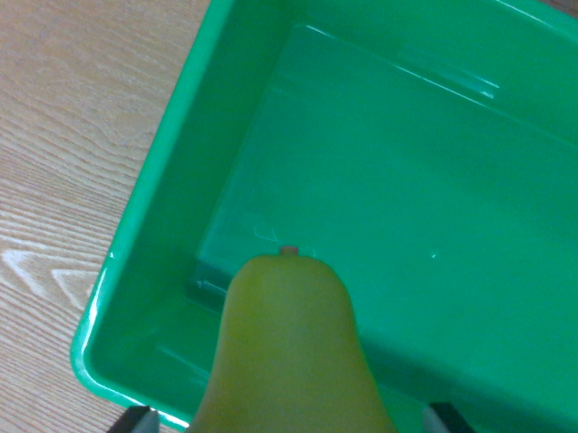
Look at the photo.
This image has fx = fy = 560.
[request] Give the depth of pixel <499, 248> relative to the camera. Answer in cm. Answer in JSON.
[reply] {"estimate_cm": 43.2}
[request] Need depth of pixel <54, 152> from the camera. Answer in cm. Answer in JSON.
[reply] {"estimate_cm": 43.5}
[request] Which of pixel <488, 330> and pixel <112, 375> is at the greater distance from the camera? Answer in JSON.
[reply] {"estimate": "pixel <488, 330>"}
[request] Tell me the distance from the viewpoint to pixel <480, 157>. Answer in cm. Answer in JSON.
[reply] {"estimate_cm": 42.5}
